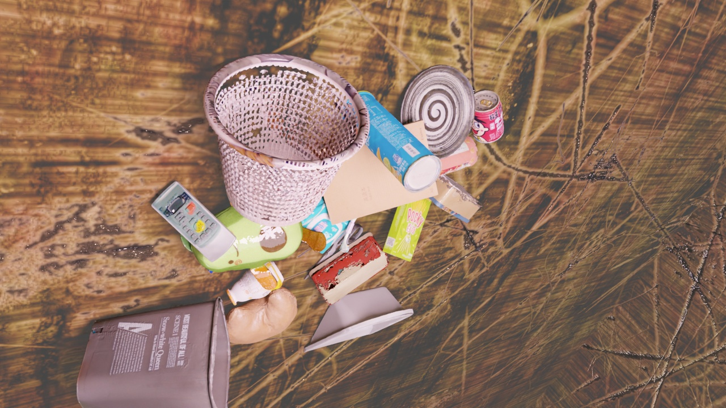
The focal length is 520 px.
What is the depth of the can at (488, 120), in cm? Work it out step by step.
Edge pixels: (486, 90), (486, 143)
Physical size across the view ≈ 11.1 cm
Apparent size = 143 − 90 = 53 px
Depth = focal length × physical size / apparent size = 520 × 11.1 / 53 = 108.9 cm
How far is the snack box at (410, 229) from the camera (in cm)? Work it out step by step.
Edge pixels: (426, 198), (404, 260)
Physical size across the view ≈ 14.4 cm
Apparent size = √((426 − 404)² + (260 − 198)²) = 66 px
Depth = focal length × physical size / apparent size = 520 × 14.4 / 66 = 113.5 cm
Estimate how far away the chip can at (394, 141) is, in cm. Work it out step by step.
Edge pixels: (358, 92), (440, 171)
Physical size across the view ≈ 18.8 cm
Apparent size = √((440 − 358)² + (171 − 92)²) = 114 px
Depth = focal length × physical size / apparent size = 520 × 18.8 / 114 = 85.8 cm
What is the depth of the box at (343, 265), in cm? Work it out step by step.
Edge pixels: (317, 289), (380, 247)
Physical size across the view ≈ 16.8 cm
Apparent size = √((380 − 317)² + (289 − 247)²) = 76 px
Depth = focal length × physical size / apparent size = 520 × 16.8 / 76 = 114.9 cm
